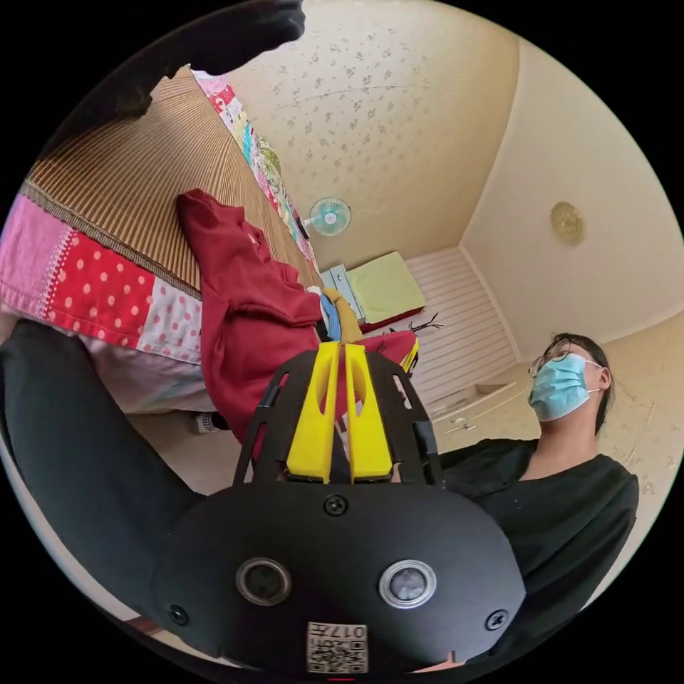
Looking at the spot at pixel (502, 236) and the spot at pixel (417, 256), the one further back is the spot at pixel (417, 256).
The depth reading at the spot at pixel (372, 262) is 3.6 m.
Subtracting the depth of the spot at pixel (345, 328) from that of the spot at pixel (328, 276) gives 2.1 m.
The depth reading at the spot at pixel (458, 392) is 3.4 m.
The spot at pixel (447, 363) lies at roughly 3.5 m from the camera.
